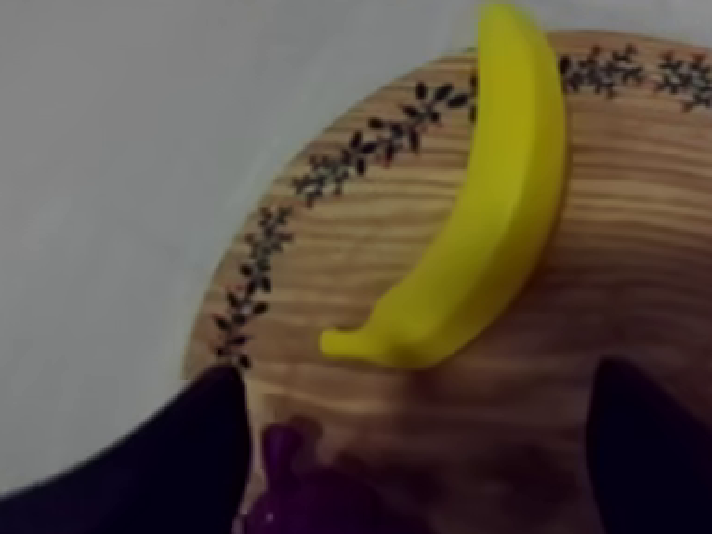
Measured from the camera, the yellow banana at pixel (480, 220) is 23.1cm away.
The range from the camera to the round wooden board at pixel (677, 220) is 22.5cm.
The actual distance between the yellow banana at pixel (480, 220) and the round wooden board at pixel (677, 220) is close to 6.8cm.
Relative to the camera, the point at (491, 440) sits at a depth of 24.0cm.
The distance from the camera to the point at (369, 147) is 29.4cm.
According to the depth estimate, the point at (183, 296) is 33.6cm from the camera.
